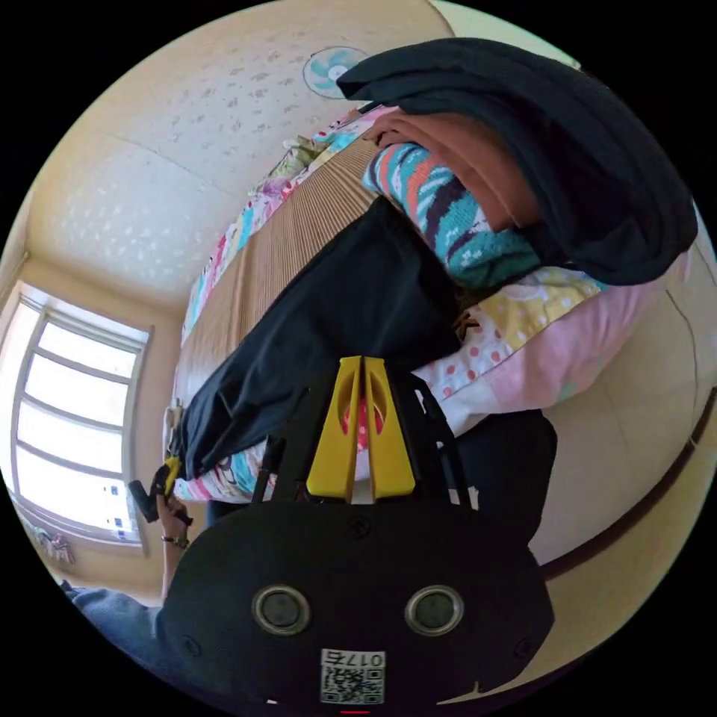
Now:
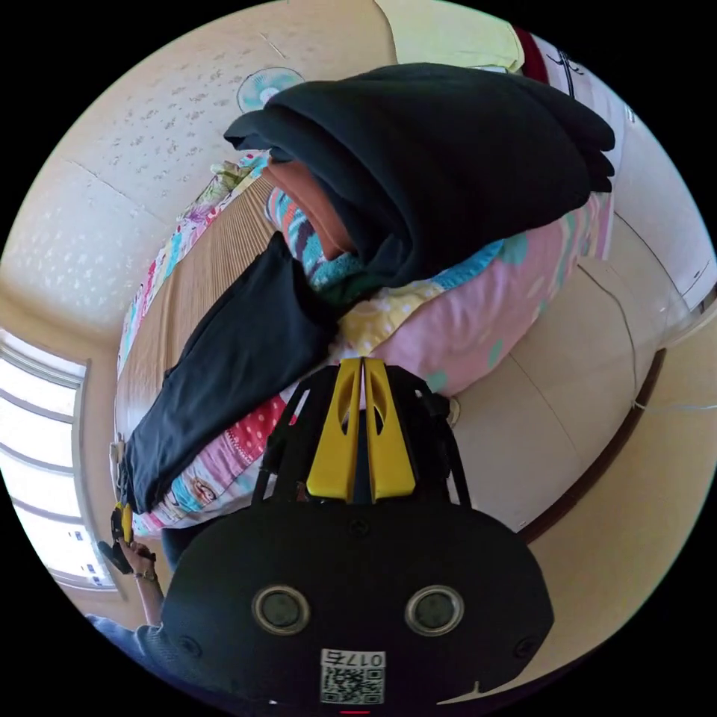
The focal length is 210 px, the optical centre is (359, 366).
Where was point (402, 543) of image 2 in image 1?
on the gripper
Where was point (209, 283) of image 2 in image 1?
[293, 253]
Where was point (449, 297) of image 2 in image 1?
[599, 298]
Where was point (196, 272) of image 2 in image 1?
[276, 243]
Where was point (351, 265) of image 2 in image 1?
[511, 242]
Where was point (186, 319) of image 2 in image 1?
[264, 289]
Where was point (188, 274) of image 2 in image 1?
[265, 245]
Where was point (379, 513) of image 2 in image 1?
on the gripper
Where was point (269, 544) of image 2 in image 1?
on the gripper
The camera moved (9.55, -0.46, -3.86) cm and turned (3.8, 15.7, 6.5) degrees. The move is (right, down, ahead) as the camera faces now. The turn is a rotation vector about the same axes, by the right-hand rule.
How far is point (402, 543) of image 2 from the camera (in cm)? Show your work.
Same point in image 1: it moves with the camera, so can't triangulate
Depth by eye ≈ 4.0 cm
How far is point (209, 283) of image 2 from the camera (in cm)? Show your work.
Same point in image 1: (293, 253)
Lens distortion: too large to triangulate
Depth by eye ≈ 50.0 cm
